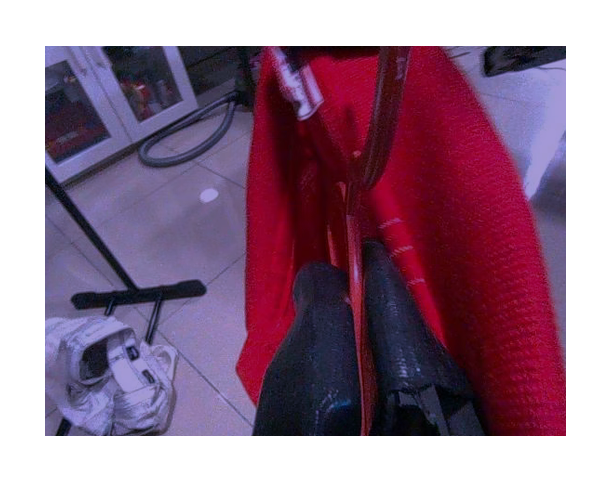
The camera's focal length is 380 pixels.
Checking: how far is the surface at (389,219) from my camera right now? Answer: 10.3 cm
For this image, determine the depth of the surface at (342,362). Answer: 6.0 cm
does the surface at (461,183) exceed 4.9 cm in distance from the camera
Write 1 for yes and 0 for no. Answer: 1
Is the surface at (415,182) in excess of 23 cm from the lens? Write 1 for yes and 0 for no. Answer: 0
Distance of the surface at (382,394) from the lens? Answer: 5.9 cm
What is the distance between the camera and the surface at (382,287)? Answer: 7.2 cm
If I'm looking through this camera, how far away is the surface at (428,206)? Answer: 9.4 cm
